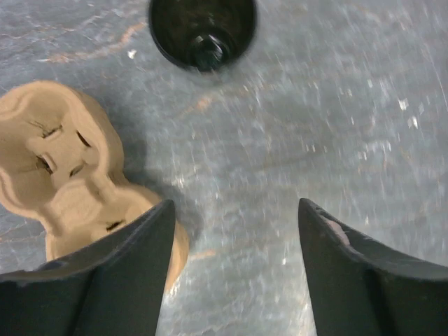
side offset from the fingertips to the open black cup at (202, 29)	1.3 inches left
the open black cup at (202, 29) axial distance ahead of gripper	8.6 inches
